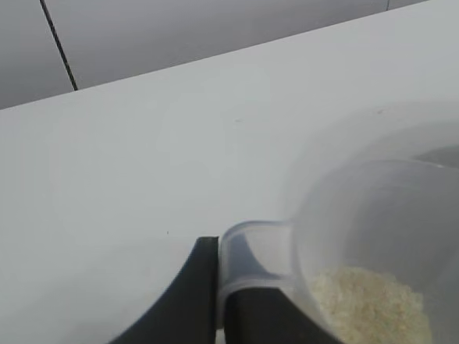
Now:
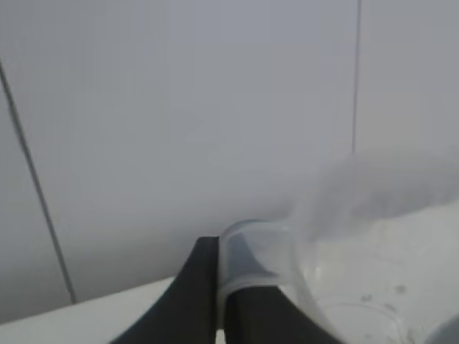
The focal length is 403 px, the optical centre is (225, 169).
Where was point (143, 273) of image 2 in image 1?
[159, 60]
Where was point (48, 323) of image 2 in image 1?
[62, 97]
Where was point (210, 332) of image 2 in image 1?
on the gripper
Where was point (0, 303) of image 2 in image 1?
[4, 84]
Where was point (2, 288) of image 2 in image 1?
[4, 66]
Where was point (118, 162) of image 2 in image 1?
out of view
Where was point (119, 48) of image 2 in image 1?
out of view
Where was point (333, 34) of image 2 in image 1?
out of view
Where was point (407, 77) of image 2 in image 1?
out of view
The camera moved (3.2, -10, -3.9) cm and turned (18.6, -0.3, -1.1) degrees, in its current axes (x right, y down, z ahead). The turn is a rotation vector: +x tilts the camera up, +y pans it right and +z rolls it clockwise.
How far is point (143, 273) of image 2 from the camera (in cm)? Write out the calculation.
In image 1: (159, 60)
Lens distortion: small
With the camera's turn undone = (159, 60) rotated by (-18.6, 0.3, 1.1) degrees = (164, 192)
Parallax in y = 192 − 273 = -81 px
Pixels from centre = 192 − 169 = 23 px
Depth = (focal length × move down − pixels from centre × move ahead) / parallax = (403 × (-10) − 23 × (-3.9)) / (-81) = (-4030 − (-89.7)) / (-81) = -3940.3 / (-81) = 48.6 cm
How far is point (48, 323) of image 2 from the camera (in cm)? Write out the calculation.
In image 1: (62, 97)
Lens distortion: small
With the camera's turn undone = (62, 97) rotated by (-18.6, 0.3, 1.1) degrees = (66, 226)
Parallax in y = 226 − 323 = -97 px
Pixels from centre = 226 − 169 = 57 px
Depth = (focal length × move down − pixels from centre × move ahead) / parallax = (403 × (-10) − 57 × (-3.9)) / (-97) = (-4030 − (-222.3)) / (-97) = -3807.7 / (-97) = 39.3 cm
